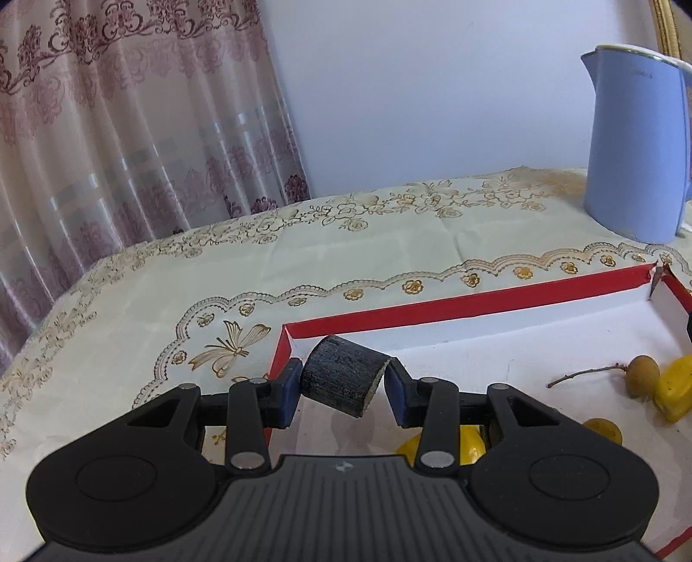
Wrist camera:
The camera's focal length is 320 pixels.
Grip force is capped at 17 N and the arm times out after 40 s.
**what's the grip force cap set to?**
The grip force cap is 17 N.

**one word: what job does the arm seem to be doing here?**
Picking

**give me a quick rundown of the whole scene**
A black two-jaw gripper holds a short, dark, bark-like cylinder over a white tray with a red rim. Yellow and olive-brown round items sit in the tray, one with a thin twig attached. The tray is on a cream cloth with gold embroidery, with a blue pitcher and a patterned curtain behind.

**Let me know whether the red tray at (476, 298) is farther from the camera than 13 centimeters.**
yes

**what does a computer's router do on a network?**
Forwards data between networks

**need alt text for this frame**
Black robot gripper holding a dark bark-like piece above a red-rimmed white tray on an embroidered tablecloth.

